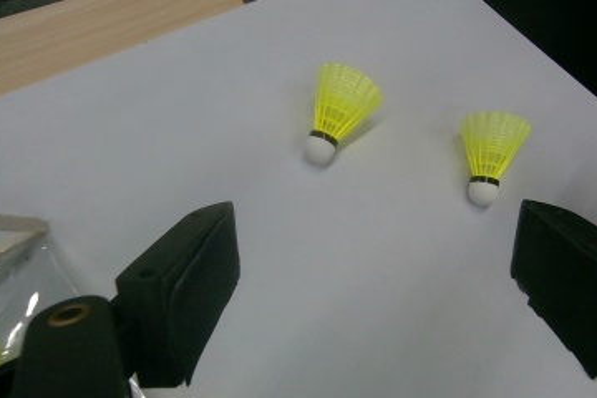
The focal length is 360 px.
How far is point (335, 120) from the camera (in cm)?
30.9
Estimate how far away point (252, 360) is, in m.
0.250
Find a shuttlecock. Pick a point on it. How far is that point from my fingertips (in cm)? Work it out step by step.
Where the fingertips would meet: at (371, 222), depth ≈ 11.4 cm
Shuttlecock: at (495, 130), depth ≈ 32.6 cm
Forward = object depth - fingertip depth = 32.6 - 11.4 = 21.2 cm
Right of the fingertips ≈ 13.1 cm
Down from the fingertips ≈ -7.0 cm
Straight-line distance = sqrt(forward^2 + right^2 + down^2) = sqrt(21.2^2 + 13.1^2 + (-7.0)^2) = 25.9 cm
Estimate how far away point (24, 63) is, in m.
0.312
